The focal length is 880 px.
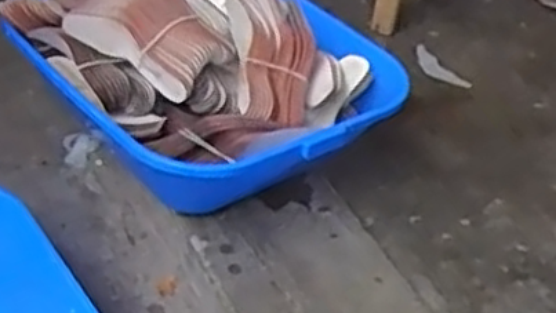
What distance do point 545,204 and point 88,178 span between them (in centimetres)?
80.1

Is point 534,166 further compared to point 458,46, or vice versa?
point 458,46

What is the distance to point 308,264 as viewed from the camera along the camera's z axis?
1.348m

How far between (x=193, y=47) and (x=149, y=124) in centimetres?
13.8

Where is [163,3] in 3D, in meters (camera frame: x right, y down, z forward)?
(-0.182, -0.245, 1.396)

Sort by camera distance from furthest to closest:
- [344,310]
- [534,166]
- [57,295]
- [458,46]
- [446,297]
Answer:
1. [458,46]
2. [534,166]
3. [446,297]
4. [344,310]
5. [57,295]

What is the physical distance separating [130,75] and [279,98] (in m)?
0.239

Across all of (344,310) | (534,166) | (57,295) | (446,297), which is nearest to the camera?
(57,295)

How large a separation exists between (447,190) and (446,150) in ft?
0.385

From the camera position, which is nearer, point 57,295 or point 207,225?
point 57,295

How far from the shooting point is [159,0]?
140.7cm

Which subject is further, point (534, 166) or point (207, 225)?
point (534, 166)

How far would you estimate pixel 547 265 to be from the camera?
151.6 centimetres

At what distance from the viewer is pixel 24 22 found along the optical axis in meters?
1.432

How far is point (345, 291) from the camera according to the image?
1303 millimetres

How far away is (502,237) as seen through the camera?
155.6cm

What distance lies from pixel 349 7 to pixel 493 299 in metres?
0.916

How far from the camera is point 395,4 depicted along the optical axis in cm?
201.6

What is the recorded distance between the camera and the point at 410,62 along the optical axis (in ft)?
6.485

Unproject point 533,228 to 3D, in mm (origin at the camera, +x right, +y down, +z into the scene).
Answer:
(425, 120, 1581)

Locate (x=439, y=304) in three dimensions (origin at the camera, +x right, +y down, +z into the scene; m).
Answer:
(0.243, 0.226, 1.419)

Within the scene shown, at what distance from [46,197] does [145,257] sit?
21.7cm

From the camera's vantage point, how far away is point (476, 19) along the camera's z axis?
215.9cm
